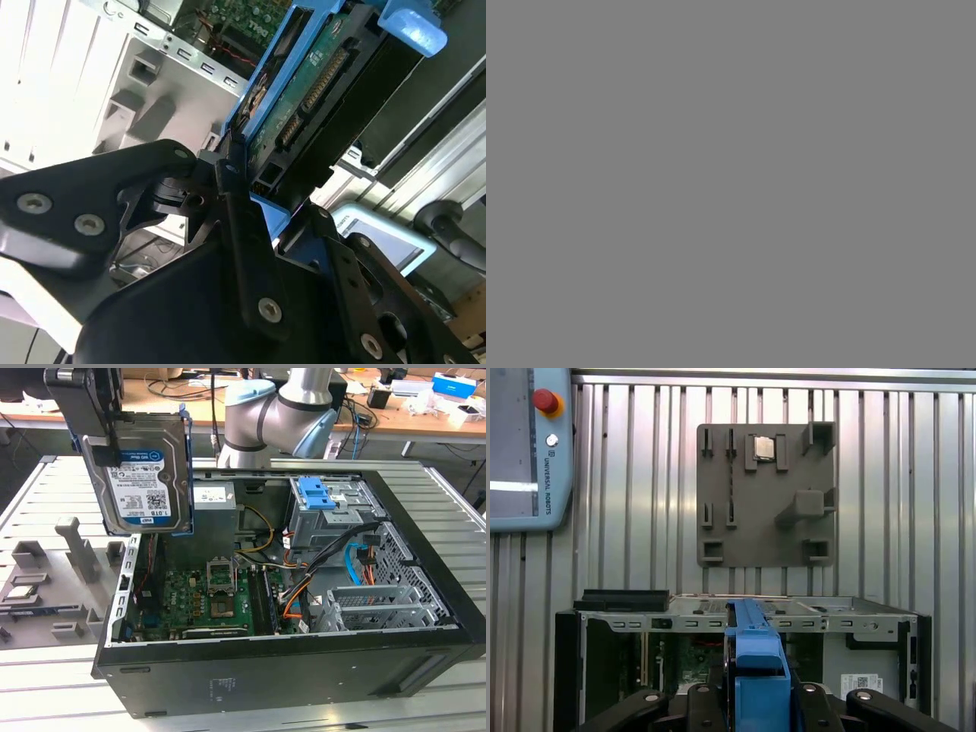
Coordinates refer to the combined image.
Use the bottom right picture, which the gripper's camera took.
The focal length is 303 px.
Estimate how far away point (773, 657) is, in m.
0.119
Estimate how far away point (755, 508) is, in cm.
45.3
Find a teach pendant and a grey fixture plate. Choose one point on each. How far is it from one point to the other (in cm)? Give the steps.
Teach pendant: at (529, 444), depth: about 42.6 cm
Grey fixture plate: at (762, 493), depth: about 45.4 cm
Gap in the image plane: about 34.3 cm
Depth gap = 45.4 - 42.6 = 2.8 cm
Straight-line distance = sqrt(gap in the image plane^2 + depth gap^2) = sqrt(34.3^2 + 2.8^2) = 34.4 cm
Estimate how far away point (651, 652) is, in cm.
42.6
